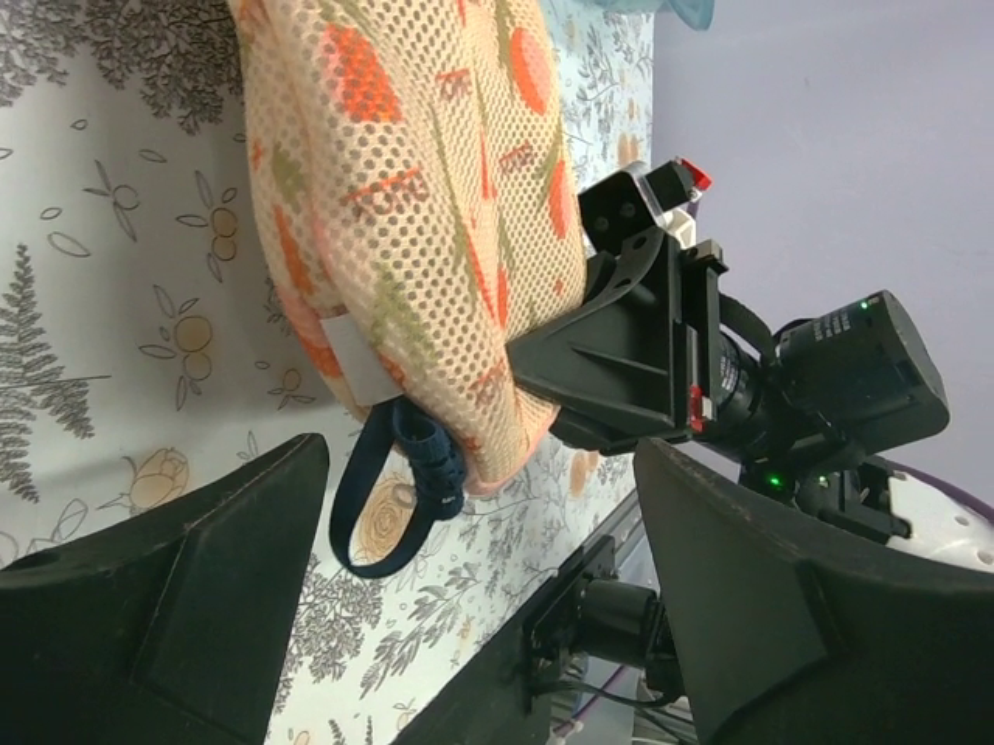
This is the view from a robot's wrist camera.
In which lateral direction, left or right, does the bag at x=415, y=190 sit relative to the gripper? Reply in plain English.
To bring the tool in line with the bag at x=415, y=190, nudge it left.
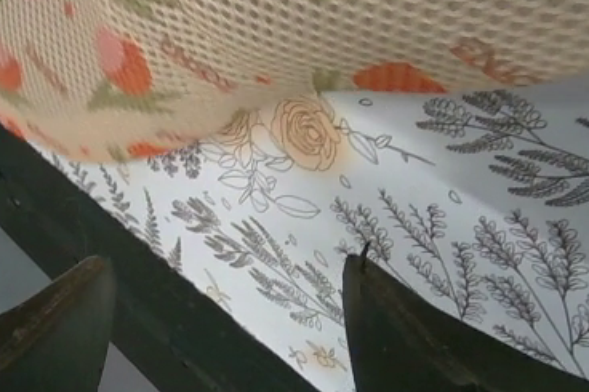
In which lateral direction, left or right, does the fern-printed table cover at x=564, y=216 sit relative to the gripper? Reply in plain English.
To bring the tool in line with the fern-printed table cover at x=564, y=216, nudge it right.
